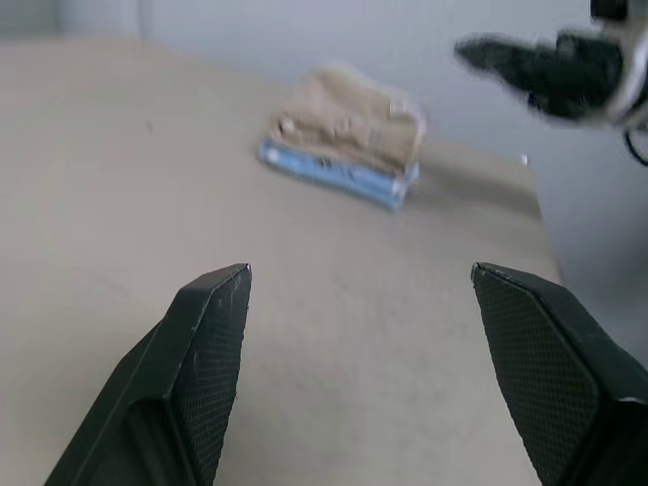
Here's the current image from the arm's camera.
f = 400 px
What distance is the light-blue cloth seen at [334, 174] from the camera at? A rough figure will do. around 40cm
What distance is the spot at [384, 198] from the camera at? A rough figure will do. around 39cm
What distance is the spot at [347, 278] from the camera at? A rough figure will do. around 28cm
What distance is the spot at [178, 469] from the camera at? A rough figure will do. around 6cm
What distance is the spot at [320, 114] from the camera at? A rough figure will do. around 39cm
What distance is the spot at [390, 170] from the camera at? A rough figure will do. around 39cm
